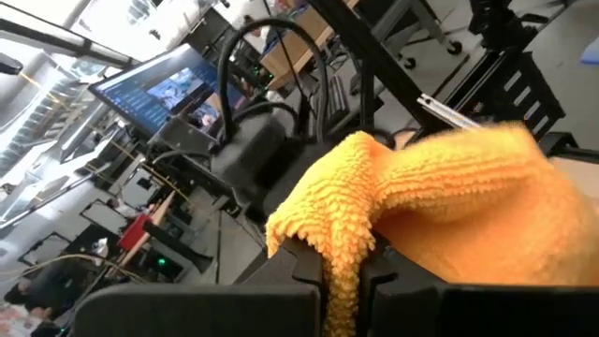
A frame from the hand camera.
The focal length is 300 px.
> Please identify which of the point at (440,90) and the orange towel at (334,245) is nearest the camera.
It looks like the orange towel at (334,245) is nearer.
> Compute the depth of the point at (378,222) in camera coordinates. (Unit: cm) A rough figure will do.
10 cm.
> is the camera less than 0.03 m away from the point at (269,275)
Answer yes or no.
no
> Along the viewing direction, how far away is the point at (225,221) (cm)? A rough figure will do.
Looks like 462 cm.
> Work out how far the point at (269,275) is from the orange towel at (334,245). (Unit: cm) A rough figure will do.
Looks like 2 cm.
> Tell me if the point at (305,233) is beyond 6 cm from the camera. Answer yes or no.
yes
